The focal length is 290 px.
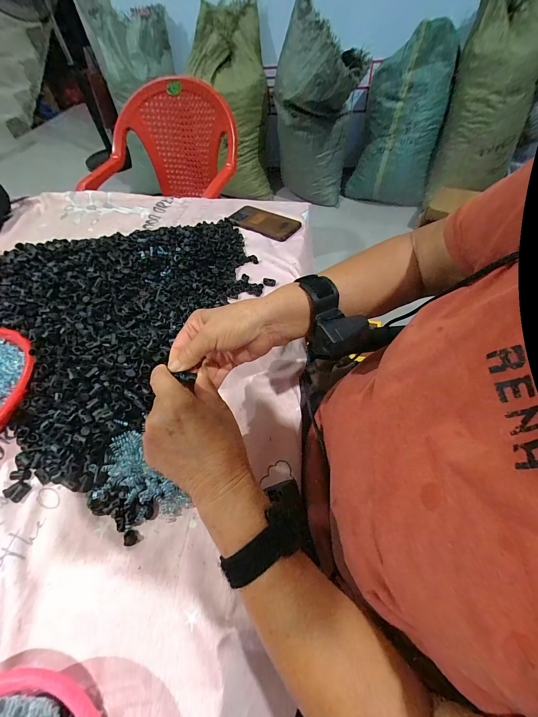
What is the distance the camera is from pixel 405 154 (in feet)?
4.705

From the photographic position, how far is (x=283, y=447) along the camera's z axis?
1.213ft

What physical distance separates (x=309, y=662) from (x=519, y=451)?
0.185 metres

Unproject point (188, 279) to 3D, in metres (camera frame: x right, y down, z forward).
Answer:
(-0.146, -0.144, 0.529)

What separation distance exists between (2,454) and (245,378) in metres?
0.328

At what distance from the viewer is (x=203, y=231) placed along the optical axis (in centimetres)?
58.5

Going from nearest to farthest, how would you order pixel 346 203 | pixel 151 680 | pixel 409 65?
pixel 151 680
pixel 409 65
pixel 346 203

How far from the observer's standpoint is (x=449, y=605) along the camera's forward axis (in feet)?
0.592

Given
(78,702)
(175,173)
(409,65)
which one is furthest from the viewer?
(409,65)

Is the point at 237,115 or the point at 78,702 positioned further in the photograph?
the point at 237,115

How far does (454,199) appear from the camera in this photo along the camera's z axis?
144.9 centimetres

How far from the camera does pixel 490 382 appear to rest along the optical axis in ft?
0.628

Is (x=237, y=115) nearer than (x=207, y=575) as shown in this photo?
No

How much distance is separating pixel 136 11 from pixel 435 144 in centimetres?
165.3

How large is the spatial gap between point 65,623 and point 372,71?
203.6 cm

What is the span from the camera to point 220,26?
149.8 cm

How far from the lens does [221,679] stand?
243 millimetres

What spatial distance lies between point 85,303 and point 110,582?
39.2cm

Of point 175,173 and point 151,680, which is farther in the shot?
point 175,173

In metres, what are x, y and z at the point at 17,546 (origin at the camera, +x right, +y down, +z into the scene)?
(-0.262, 0.196, 0.303)

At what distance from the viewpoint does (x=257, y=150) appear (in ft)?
5.368

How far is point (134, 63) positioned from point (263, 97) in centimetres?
65.7

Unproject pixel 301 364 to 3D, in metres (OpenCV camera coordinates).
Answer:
(0.049, 0.010, 0.434)
